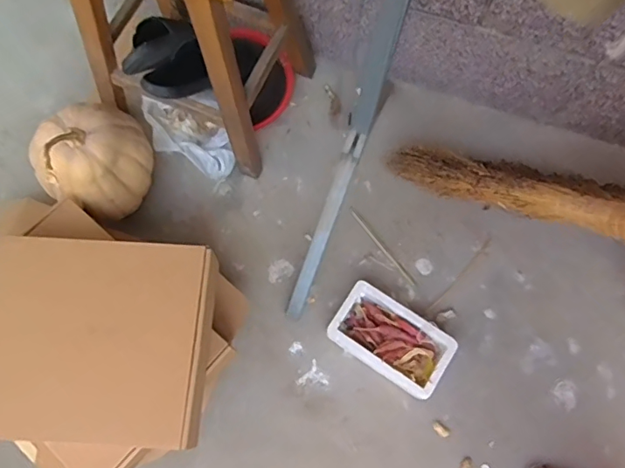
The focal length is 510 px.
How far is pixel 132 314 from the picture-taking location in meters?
0.678

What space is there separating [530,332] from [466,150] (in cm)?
45.2

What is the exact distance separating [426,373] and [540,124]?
56.9 centimetres

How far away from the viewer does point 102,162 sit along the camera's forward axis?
0.784 metres

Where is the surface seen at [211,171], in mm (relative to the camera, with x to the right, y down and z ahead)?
(-187, -116, 953)

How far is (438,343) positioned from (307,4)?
645mm

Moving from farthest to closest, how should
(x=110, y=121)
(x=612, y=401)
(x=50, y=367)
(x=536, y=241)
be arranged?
1. (x=536, y=241)
2. (x=612, y=401)
3. (x=110, y=121)
4. (x=50, y=367)

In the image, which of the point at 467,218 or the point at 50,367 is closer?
the point at 50,367

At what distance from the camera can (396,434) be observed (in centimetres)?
84.6

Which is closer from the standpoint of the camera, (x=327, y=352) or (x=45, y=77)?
(x=327, y=352)

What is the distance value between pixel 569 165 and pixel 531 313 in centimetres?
35.0

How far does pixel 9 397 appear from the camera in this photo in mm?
624

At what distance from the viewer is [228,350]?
0.735 meters

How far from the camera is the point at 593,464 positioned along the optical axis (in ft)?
2.751

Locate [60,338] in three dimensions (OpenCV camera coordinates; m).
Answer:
(-0.325, 0.135, 0.660)

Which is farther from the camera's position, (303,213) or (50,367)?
(303,213)

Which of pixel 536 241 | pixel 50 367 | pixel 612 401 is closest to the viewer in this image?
pixel 50 367

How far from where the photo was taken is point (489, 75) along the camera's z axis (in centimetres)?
94.2

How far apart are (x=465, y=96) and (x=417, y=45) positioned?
0.157m

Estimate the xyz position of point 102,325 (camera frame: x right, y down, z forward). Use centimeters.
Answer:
(-27.5, 12.0, 67.2)

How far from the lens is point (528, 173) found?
86.8 cm

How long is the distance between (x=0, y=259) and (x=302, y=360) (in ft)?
1.584

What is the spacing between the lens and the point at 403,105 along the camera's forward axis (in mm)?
1184
